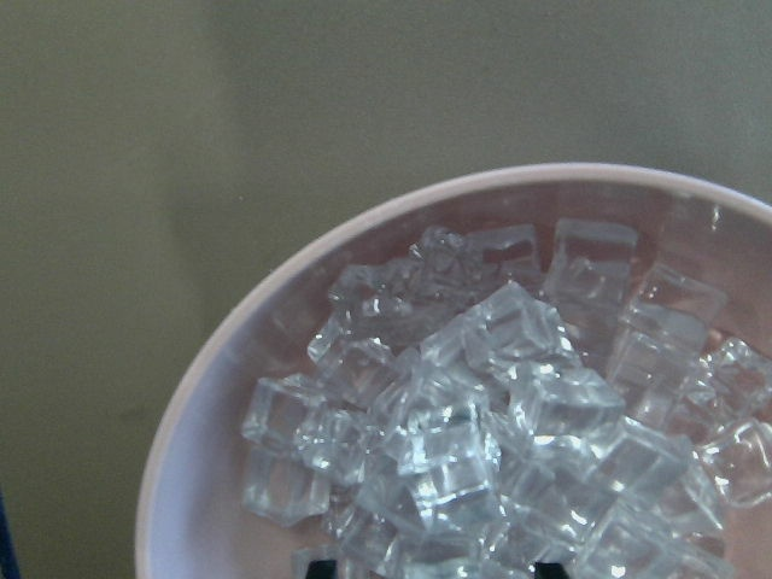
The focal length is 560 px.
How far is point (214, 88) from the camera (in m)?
0.21
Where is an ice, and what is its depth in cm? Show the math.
Location: (285, 491)
Endpoints: (246, 473), (325, 510)
Span in the image = sqrt((325 - 246)^2 + (510 - 473)^2) = 87 px
Physical span: about 2.9 cm
Distance = focal length * physical span / span in the image = 560 * 2.9 / 87 = 18.7 cm
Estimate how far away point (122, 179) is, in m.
0.22
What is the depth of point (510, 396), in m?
0.16
